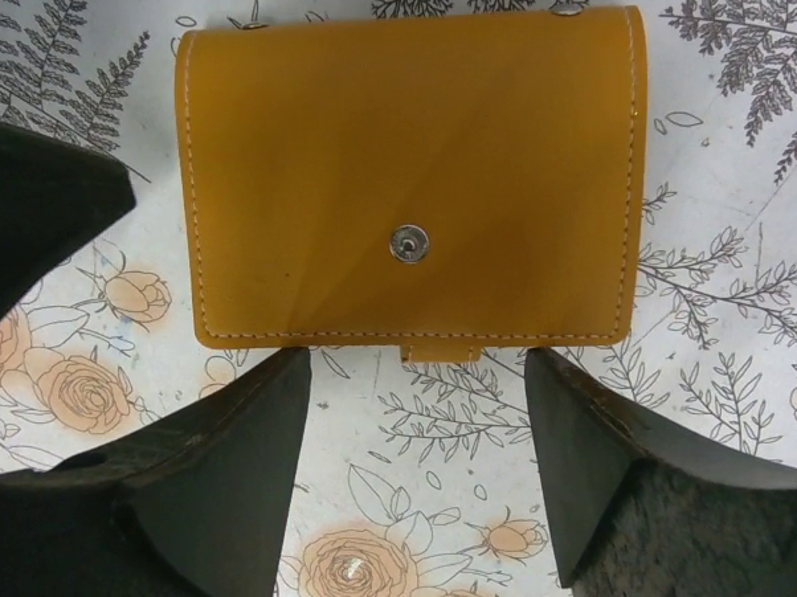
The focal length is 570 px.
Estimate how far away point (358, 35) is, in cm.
12.4
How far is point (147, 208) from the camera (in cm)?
15.7
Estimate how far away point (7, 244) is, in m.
0.10
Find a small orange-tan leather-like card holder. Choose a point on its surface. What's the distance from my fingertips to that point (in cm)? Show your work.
Where the fingertips would meet: at (416, 356), depth ≈ 14.9 cm
Small orange-tan leather-like card holder: at (412, 150), depth ≈ 12.5 cm
Ahead = object depth - fingertip depth = 12.5 - 14.9 = -2.4 cm
Right of the fingertips ≈ -0.1 cm
Down from the fingertips ≈ -4.8 cm
Total distance = √(ahead² + right² + down²) = √((-2.4)² + (-0.1)² + (-4.8)²) = 5.4 cm
